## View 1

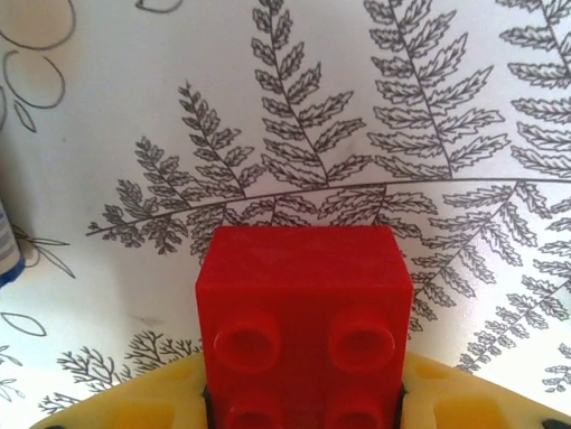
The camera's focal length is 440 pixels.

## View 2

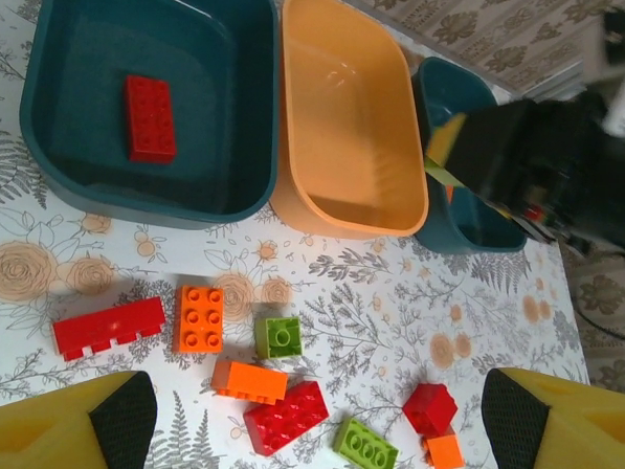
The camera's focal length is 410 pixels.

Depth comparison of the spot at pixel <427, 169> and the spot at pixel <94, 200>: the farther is the spot at pixel <427, 169>.
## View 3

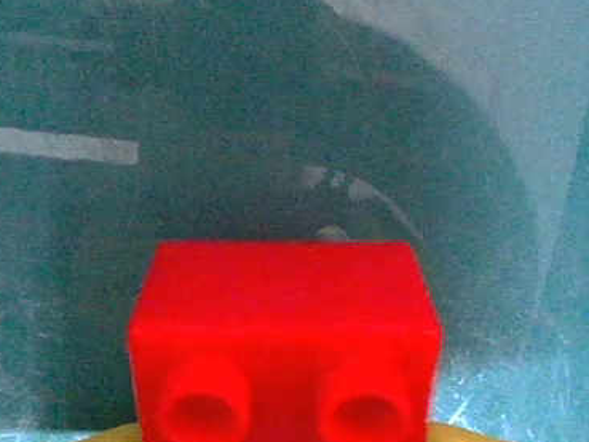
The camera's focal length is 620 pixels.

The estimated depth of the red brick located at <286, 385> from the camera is 2.5 in.
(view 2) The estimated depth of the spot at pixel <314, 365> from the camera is 14.3 in.
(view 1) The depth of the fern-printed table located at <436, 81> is 2.7 in.
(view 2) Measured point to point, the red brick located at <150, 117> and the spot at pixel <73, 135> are 2.2 in apart.
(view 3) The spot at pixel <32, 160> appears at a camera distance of 3.3 in.
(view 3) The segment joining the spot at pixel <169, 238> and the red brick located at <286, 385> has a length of 1.4 in.
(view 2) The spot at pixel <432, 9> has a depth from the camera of 24.0 in.
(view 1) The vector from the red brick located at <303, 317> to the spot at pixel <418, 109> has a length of 1.5 in.
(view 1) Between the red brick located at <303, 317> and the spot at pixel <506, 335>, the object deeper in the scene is the spot at pixel <506, 335>.
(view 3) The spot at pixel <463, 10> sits 3.4 in from the camera.
